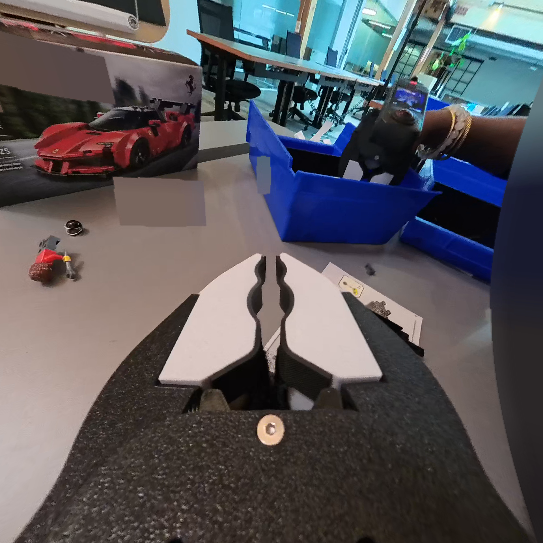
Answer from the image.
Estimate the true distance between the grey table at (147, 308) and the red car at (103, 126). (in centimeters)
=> 22
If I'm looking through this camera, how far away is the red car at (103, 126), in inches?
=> 10
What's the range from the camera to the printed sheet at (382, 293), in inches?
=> 11
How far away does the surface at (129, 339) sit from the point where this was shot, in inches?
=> 7
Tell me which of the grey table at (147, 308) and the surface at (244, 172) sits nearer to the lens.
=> grey table at (147, 308)
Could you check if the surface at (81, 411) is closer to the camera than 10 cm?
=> no
